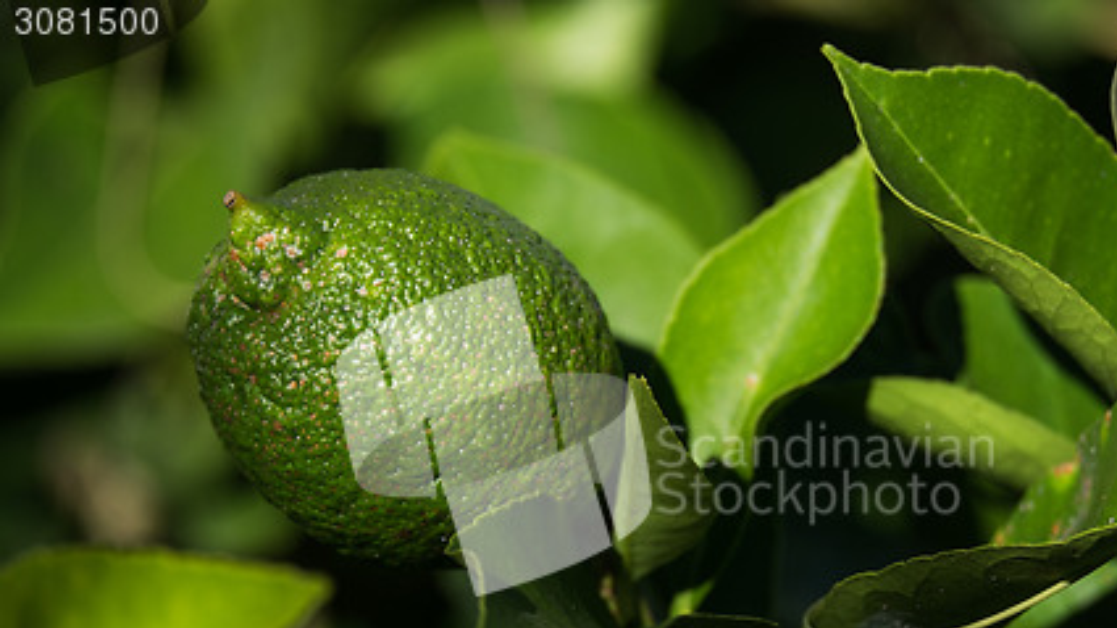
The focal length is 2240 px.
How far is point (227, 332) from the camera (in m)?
0.30
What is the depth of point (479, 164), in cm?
39.6
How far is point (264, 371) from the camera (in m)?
0.30
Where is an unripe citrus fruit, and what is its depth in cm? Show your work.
Position in the image: (387, 324)
Edge pixels: (219, 434), (540, 240)
Size in the image = √((540 − 219)² + (434 − 240)²) = 375 px
True size ≈ 5.1 cm
Depth = focal length × true size ÷ size in the image = 2240 × 5.1 ÷ 375 = 30.5 cm
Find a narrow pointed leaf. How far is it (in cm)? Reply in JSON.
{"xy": [997, 579], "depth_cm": 30.1}
